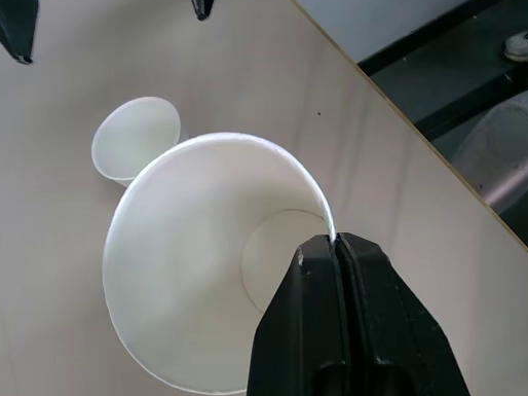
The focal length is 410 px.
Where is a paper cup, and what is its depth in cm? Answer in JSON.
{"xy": [211, 223], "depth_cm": 15.2}
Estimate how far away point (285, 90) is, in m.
0.39
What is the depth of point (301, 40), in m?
0.41
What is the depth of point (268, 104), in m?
0.39
